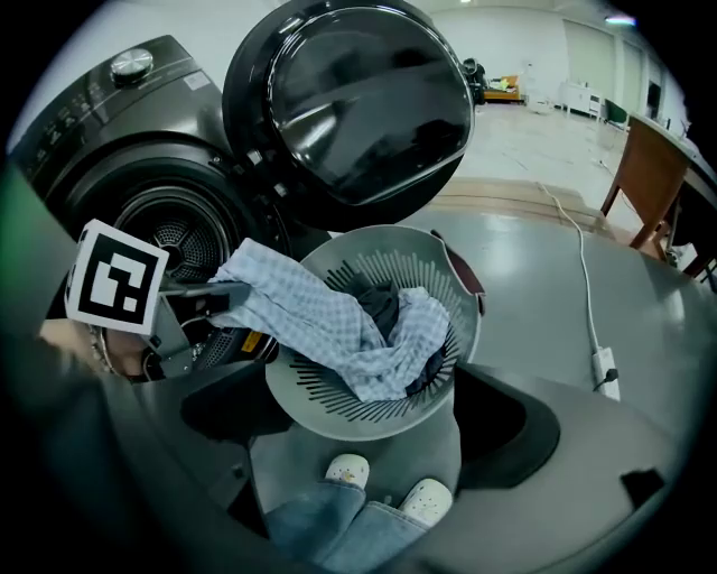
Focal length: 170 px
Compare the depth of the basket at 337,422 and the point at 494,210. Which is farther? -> point at 494,210
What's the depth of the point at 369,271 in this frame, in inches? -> 15.9
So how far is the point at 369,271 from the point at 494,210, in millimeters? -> 747
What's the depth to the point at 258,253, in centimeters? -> 20.2
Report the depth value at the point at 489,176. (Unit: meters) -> 0.915
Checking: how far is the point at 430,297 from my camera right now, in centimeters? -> 32.9
